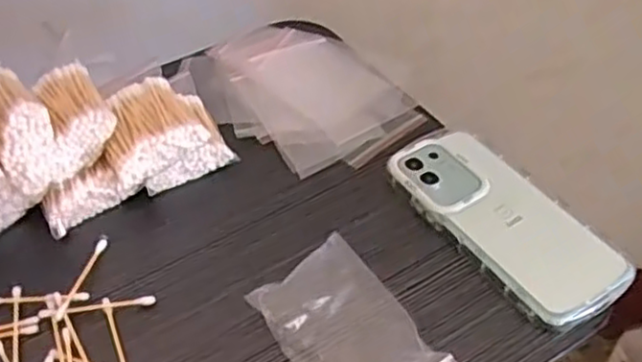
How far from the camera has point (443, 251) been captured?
0.45 m

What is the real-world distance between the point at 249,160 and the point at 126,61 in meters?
0.38

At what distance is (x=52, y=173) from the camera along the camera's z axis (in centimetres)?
45.8

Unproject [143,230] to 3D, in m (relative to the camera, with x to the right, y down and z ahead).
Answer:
(-0.122, 0.034, 0.475)

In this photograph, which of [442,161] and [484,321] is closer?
[484,321]

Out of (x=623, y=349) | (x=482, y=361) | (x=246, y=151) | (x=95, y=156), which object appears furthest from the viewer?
(x=623, y=349)

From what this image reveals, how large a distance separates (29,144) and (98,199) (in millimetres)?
63

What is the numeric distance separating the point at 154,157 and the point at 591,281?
29.0cm

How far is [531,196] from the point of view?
0.47 metres

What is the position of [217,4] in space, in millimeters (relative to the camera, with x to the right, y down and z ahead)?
(-122, -206, 814)

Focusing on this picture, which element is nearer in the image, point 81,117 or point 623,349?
point 81,117

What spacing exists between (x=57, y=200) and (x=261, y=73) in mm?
189

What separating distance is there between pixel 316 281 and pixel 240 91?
0.632 feet

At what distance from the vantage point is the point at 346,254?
17.25 inches

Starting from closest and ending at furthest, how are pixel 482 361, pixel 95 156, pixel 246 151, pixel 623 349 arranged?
pixel 482 361, pixel 95 156, pixel 246 151, pixel 623 349

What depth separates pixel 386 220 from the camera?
47.9 centimetres

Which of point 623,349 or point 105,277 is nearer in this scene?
point 105,277

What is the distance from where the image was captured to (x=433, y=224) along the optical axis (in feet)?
1.53

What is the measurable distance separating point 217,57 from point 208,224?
165 millimetres

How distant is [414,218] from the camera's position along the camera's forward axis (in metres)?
0.48

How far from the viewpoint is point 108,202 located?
1.570ft

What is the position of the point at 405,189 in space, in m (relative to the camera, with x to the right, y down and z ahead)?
(0.059, 0.006, 0.483)

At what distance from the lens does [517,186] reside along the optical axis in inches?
18.85
